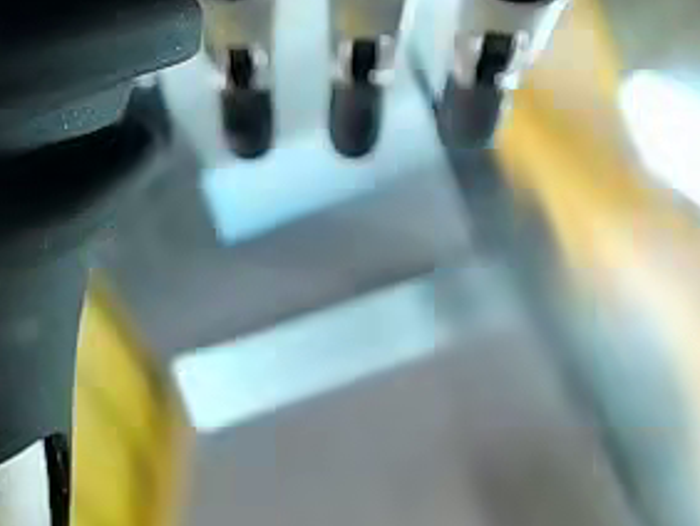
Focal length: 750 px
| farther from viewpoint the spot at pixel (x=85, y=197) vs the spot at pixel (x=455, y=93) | spot at pixel (x=455, y=93) |
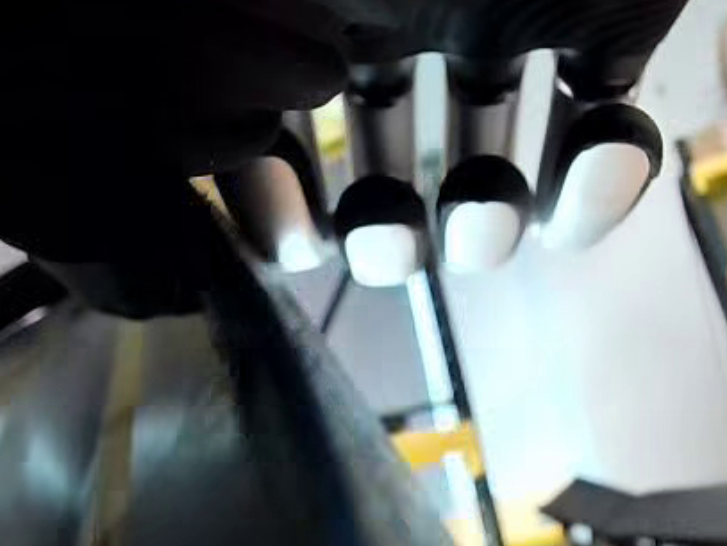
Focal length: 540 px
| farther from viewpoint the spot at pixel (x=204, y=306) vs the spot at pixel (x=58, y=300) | spot at pixel (x=58, y=300) |
